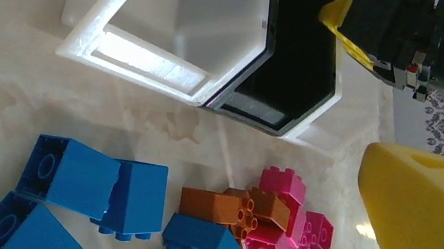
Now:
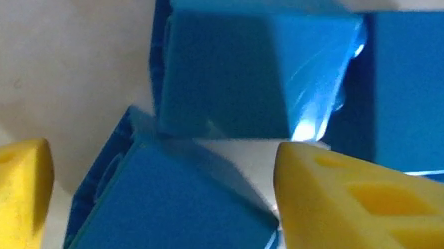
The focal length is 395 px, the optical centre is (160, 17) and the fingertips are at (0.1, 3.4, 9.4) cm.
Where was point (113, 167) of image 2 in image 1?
[8, 220]
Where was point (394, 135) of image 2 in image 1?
[131, 216]
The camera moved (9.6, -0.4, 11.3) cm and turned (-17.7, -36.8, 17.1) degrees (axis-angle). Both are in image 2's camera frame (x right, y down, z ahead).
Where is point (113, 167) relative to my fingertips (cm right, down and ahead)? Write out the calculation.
In image 1: (8, 220)
Lens distortion: small
Without the rotation = (8, 220) rotated by (17.7, 36.8, -17.1) degrees = (315, 77)
Shift in x = 315 − 113 = 202 px
Pixels from centre = 315 − 160 = 155 px
Depth = (focal length × move right − pixels from centre × move ahead) / shift = (395 × 9.6 − 155 × 11.3) / 202 = (3792 − 1751.5) / 202 = 2040.5 / 202 = 10.1 cm
Right of the camera = (x − centre x) × depth / focal length = (113 − 160) × 10.1 / 395 = -1.2 cm
Down from the camera = (y − centre y) × depth / focal length = (167 − 17) × 10.1 / 395 = 3.8 cm
Offset = (right, down, depth) − fingertips = (-1.2, 3.8, 10.1) − (0.1, 3.4, 9.4) = (-1.3, 0.4, 0.7) cm
Between the fingers? yes
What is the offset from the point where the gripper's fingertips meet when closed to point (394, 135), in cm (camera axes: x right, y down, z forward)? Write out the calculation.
In image 1: (131, 216)
Lens distortion: small
Without the rotation = (131, 216) rotated by (17.7, 36.8, -17.1) degrees = (452, 62)
Shift in y = 62 − 135 = -73 px
Pixels from centre = 62 − 17 = 45 px
Depth = (focal length × move down − pixels from centre × move ahead) / shift = (395 × (-0.4) − 45 × 11.3) / (-73) = (-158 − 508.5) / (-73) = -666.5 / (-73) = 9.1 cm
Right of the camera = (x − centre x) × depth / focal length = (394 − 160) × 9.1 / 395 = 5.4 cm
Down from the camera = (y − centre y) × depth / focal length = (135 − 17) × 9.1 / 395 = 2.7 cm
Offset = (right, down, depth) − fingertips = (5.4, 2.7, 9.1) − (0.1, 3.4, 9.4) = (5.3, -0.7, -0.3) cm
Between the fingers? no
